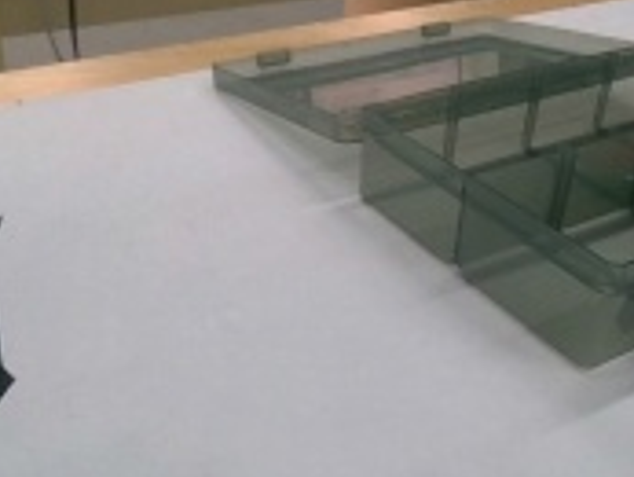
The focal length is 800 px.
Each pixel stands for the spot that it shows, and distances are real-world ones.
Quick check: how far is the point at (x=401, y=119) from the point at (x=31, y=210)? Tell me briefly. My estimate is 158 mm.
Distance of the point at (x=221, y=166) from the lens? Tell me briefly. 361 mm or so.
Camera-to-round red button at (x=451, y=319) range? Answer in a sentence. I don't see the round red button anywhere in the frame.
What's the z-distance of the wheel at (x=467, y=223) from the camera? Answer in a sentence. This image doesn't seem to have a wheel in it.
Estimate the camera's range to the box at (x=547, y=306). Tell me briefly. The camera is 261 mm from the box at (x=547, y=306).
